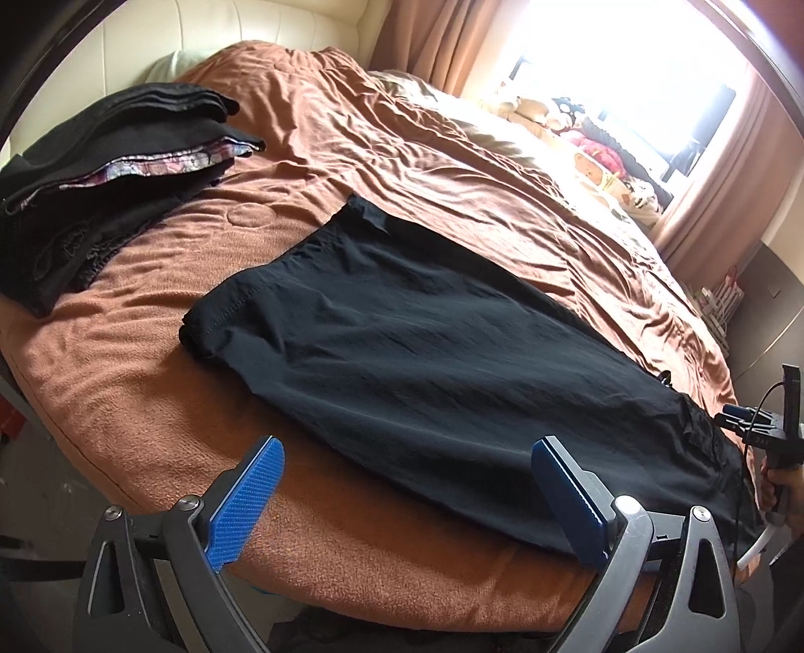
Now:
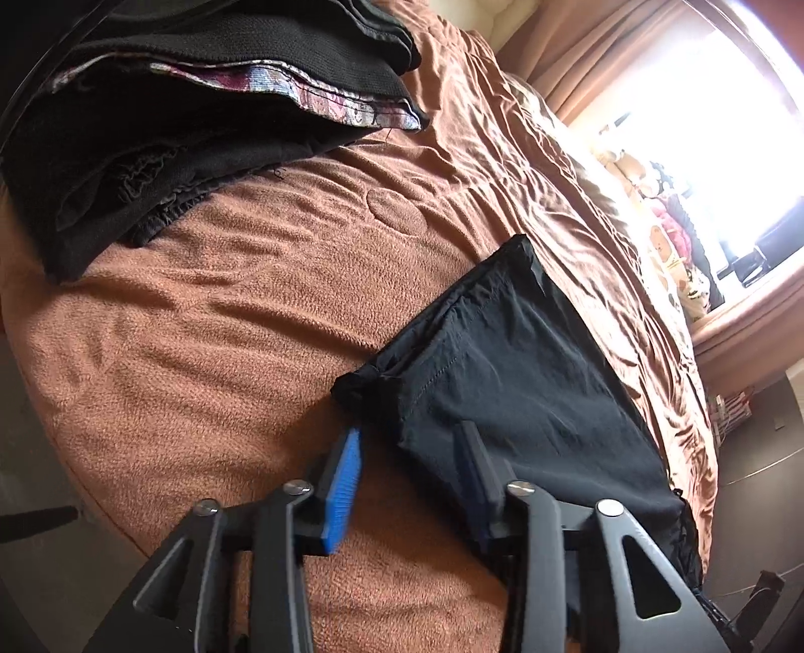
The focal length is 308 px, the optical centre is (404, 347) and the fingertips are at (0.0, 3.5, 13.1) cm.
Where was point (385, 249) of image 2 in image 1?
[237, 241]
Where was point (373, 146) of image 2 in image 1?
[233, 179]
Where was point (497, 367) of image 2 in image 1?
[330, 296]
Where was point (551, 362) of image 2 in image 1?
[401, 283]
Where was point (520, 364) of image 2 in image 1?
[360, 291]
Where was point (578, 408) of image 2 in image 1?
[446, 312]
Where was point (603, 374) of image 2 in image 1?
[490, 281]
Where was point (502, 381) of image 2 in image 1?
[334, 304]
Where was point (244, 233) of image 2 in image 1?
[140, 262]
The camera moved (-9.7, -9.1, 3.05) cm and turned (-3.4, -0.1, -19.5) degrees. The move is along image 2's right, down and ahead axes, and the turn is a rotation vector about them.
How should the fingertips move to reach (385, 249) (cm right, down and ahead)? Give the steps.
Same point in image 1: (237, 241)
Lens distortion: too large to triangulate
Depth ≈ 20.4 cm
Right of the camera ≈ -1.3 cm
Down from the camera ≈ -6.7 cm
Offset = (right, down, depth) - fingertips = (-1.3, -6.7, 20.4) - (0.0, 3.5, 13.1) = (-1.3, -10.2, 7.3) cm
Is that point where the fingertips would close? no
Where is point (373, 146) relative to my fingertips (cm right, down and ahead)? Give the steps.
Same point in image 1: (233, 179)
Lens distortion: too large to triangulate
Depth ≈ 25.8 cm
Right of the camera ≈ -3.1 cm
Down from the camera ≈ -20.1 cm
Offset = (right, down, depth) - fingertips = (-3.1, -20.1, 25.8) - (0.0, 3.5, 13.1) = (-3.1, -23.6, 12.7) cm
Is that point where the fingertips would close? no
